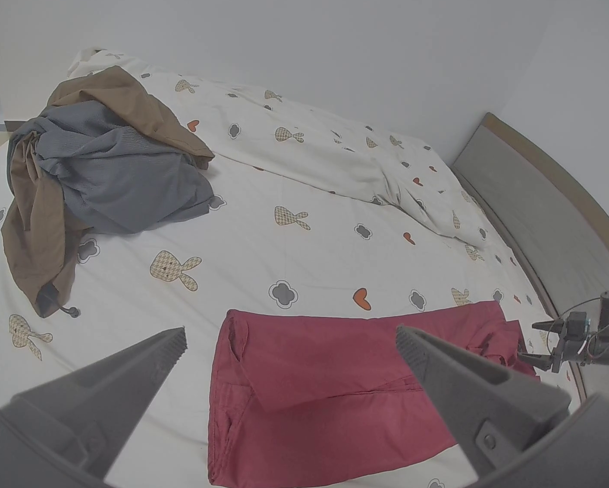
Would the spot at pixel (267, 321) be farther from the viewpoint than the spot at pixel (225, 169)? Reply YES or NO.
NO.
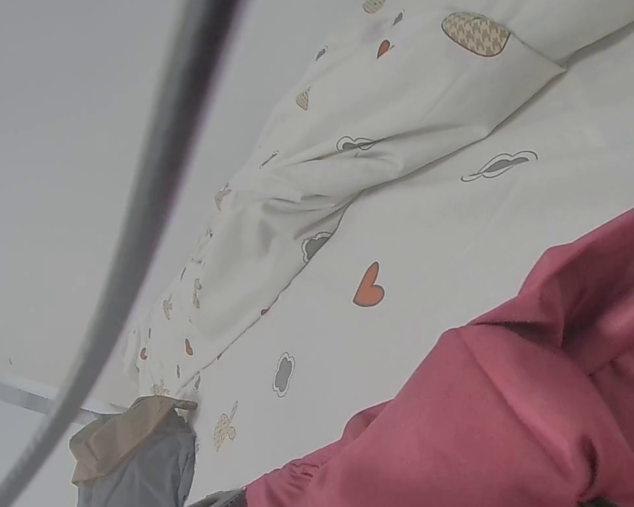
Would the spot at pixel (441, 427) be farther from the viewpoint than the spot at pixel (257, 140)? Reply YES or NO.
NO.
